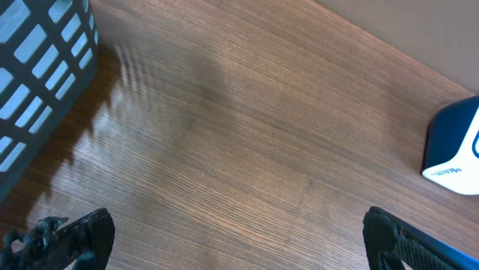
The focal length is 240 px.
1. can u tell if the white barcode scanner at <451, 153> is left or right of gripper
The white barcode scanner at <451, 153>? right.
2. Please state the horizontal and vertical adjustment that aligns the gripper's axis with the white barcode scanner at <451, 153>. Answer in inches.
Aligning the claw with the white barcode scanner at <451, 153> in the gripper's own frame takes 10.9 in right and 3.4 in down.
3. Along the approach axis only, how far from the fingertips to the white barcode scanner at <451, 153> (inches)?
The white barcode scanner at <451, 153> is 7.9 in ahead.
